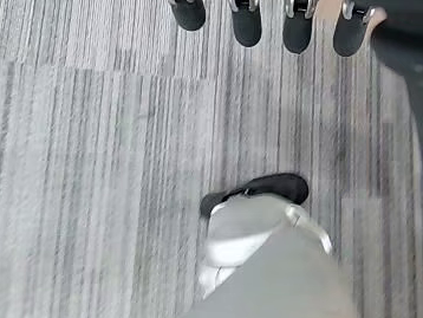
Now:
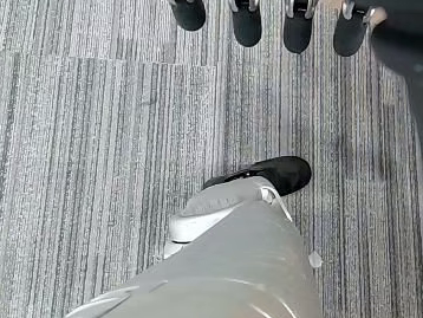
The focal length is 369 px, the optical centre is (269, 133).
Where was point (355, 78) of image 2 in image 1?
[354, 94]
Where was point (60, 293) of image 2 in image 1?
[56, 306]
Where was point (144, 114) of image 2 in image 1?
[142, 127]
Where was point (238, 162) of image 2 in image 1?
[236, 178]
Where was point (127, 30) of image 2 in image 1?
[125, 40]
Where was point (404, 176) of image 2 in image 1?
[401, 194]
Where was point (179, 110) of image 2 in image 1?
[177, 124]
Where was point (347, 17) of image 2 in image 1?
on the gripper
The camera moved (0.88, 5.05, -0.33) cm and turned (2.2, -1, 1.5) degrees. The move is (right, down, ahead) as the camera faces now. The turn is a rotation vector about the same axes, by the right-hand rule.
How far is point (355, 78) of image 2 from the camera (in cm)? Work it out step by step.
Same point in image 1: (354, 94)
Lens distortion: small
Corrected for the turn = (354, 94) rotated by (-2.2, 1, -1.5) degrees = (360, 106)
Parallax in y = 106 - 78 = 28 px
Pixels from centre = 106 - 133 = -27 px
Depth = (focal length * move down - pixels from centre * move ahead) / parallax = (369 * 5.05 - (-27) * (-0.33)) / 28 = (1863.45 - 8.91) / 28 = 1854.54 / 28 = 66.2 cm
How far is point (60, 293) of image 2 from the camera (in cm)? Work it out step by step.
Same point in image 1: (56, 306)
Lens distortion: small
Corrected for the turn = (56, 306) rotated by (-2.2, 1, -1.5) degrees = (65, 327)
Parallax in y = 327 - 293 = 34 px
Pixels from centre = 327 - 133 = 194 px
Depth = (focal length * move down - pixels from centre * move ahead) / parallax = (369 * 5.05 - 194 * (-0.33)) / 34 = (1863.45 - (-64.02)) / 34 = 1927.47 / 34 = 56.7 cm
